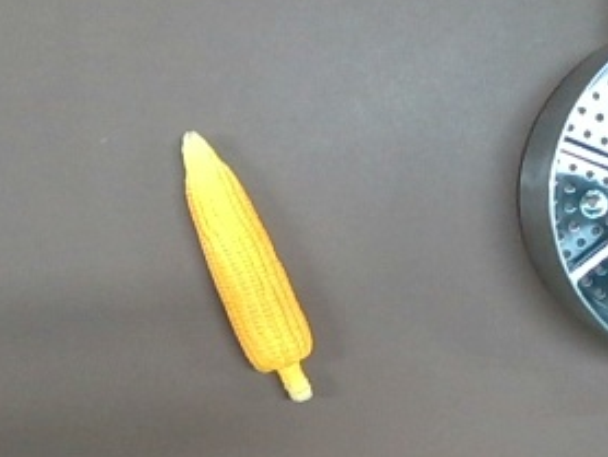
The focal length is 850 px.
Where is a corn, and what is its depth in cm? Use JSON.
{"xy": [263, 311], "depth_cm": 59.5}
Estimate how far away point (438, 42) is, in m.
0.60
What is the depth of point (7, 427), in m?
0.65
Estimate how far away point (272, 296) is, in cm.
59.6
